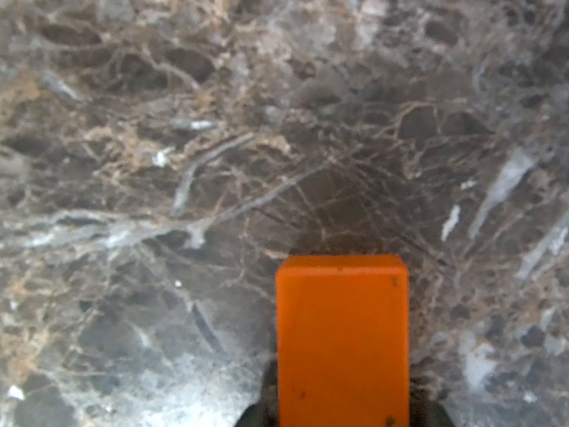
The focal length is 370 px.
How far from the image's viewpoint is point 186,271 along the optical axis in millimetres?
98

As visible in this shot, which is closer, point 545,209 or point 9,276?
point 545,209

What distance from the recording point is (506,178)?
83mm

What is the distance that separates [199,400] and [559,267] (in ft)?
0.318

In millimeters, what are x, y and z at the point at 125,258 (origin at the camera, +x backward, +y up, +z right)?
(-101, -11, -39)

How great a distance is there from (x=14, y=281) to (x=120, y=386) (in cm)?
3.7

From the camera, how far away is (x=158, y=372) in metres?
0.102

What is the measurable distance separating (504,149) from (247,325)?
0.248 ft

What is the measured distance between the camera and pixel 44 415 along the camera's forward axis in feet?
0.355

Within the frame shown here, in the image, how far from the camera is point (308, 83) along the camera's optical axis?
0.089 metres

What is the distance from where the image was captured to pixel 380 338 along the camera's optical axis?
77 millimetres

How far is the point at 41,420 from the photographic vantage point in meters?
0.109

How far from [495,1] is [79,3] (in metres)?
0.099

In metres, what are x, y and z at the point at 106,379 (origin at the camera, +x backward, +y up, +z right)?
(-0.104, -0.040, -0.045)

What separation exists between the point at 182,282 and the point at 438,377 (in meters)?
0.069

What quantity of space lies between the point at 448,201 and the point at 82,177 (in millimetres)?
91

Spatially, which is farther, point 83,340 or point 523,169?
point 83,340

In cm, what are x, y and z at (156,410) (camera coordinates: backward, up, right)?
(-10.3, -4.8, -3.2)

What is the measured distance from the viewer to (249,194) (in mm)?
94

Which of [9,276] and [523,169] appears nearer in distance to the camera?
[523,169]

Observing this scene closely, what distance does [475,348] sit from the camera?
8.8cm
